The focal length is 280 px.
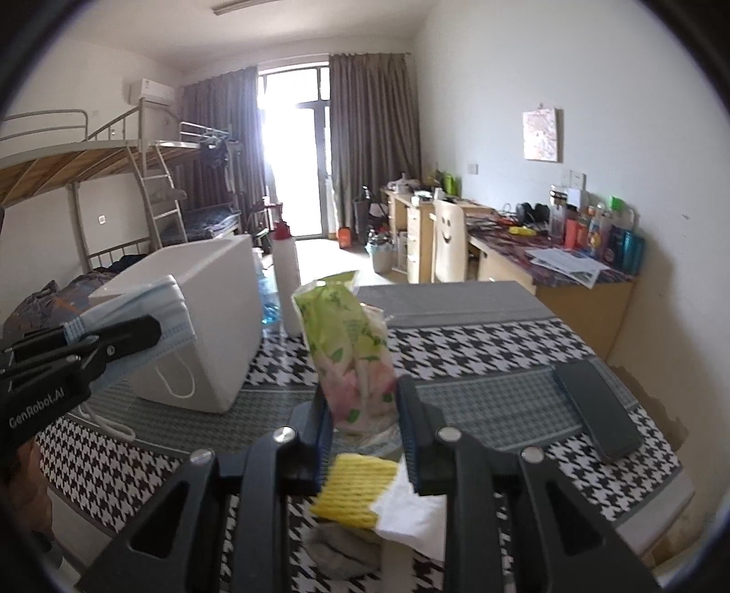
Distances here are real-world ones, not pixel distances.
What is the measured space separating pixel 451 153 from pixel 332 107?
6.024 feet

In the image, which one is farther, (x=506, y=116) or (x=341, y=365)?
(x=506, y=116)

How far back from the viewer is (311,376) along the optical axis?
34.8cm

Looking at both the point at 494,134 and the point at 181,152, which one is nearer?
the point at 494,134

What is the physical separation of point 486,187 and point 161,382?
220.0 cm

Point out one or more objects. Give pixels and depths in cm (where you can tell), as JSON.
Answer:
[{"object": "yellow sponge cloth", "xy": [356, 488], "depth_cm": 18.2}, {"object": "red cap", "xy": [281, 230], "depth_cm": 37.1}, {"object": "dark phone", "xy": [598, 411]}, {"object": "blue bottle", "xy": [269, 301]}, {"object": "mask", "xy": [165, 302], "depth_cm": 13.8}, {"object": "grey cloth", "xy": [342, 548], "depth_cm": 14.4}]

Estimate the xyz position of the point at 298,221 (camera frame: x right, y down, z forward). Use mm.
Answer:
(-978, -1299, 3835)

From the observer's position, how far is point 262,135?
3.033m

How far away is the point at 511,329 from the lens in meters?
0.422

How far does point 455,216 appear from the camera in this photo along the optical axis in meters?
1.044

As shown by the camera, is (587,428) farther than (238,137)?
No

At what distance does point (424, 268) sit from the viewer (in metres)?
1.946

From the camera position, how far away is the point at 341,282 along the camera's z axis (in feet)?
0.436

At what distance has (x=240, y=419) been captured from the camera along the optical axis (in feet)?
0.920

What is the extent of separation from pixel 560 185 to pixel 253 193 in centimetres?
353.5

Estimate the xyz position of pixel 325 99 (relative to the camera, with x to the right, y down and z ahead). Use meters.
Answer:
(-0.560, -2.926, 3.021)

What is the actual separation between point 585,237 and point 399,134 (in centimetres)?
317.6

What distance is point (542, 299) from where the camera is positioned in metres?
0.626
